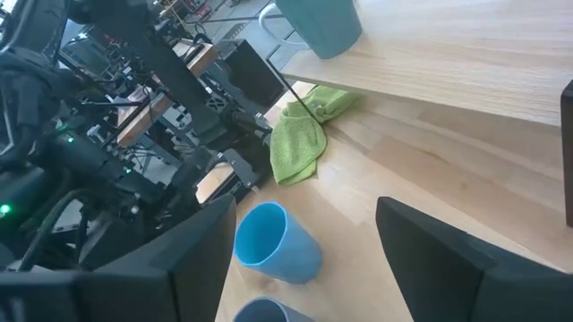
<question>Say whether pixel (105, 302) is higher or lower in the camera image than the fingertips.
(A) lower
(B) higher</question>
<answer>A</answer>
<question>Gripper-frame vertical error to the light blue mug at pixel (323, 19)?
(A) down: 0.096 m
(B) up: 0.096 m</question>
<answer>B</answer>
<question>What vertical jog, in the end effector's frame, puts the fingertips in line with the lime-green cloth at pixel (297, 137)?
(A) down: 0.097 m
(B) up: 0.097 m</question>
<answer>A</answer>
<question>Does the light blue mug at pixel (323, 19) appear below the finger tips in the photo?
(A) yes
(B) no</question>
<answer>B</answer>
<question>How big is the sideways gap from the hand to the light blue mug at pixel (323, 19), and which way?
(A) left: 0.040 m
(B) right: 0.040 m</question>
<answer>B</answer>
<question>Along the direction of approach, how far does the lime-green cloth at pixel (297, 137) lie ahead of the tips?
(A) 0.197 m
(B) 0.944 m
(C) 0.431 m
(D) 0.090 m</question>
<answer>C</answer>
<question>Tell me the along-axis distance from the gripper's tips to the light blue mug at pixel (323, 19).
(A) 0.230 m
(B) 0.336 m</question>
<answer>B</answer>
